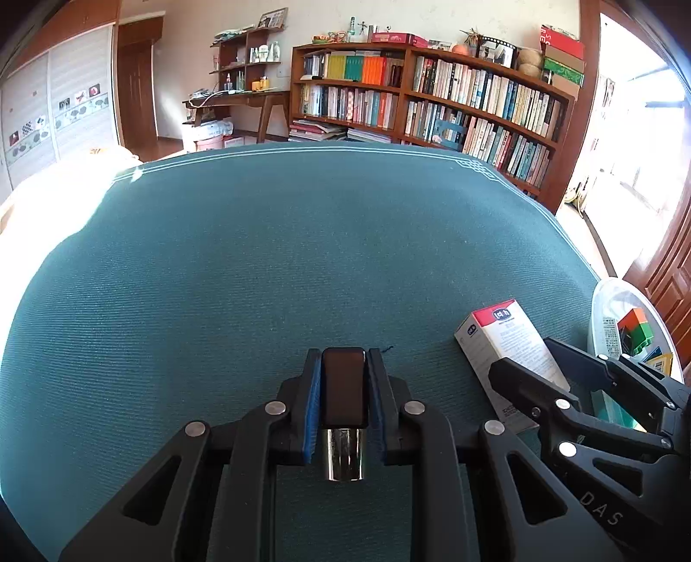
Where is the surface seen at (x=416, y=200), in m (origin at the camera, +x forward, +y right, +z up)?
(0.261, 0.079, 0.093)

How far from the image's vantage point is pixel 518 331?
0.415 feet

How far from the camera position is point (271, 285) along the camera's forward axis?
0.532 ft

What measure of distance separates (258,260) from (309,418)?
12.7 cm

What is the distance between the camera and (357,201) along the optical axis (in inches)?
9.66

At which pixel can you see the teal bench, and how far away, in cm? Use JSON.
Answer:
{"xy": [259, 268], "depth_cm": 17.1}

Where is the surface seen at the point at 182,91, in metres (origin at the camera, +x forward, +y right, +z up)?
(2.180, -1.987, 2.482)

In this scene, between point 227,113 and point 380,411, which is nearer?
point 380,411

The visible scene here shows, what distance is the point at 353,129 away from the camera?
4.378ft

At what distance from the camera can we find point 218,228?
0.20m

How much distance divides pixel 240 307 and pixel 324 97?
66.86 inches

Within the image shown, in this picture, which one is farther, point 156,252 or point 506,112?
point 506,112

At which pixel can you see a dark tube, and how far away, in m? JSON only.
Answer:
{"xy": [343, 389], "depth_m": 0.101}

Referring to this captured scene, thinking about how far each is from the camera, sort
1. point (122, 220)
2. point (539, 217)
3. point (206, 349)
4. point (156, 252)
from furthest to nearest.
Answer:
point (539, 217)
point (122, 220)
point (156, 252)
point (206, 349)

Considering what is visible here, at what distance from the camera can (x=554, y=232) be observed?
27.2cm

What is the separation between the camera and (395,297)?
164mm

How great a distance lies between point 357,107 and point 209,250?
150.9 centimetres

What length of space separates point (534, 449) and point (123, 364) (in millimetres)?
236

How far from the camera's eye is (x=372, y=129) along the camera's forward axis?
1.27m
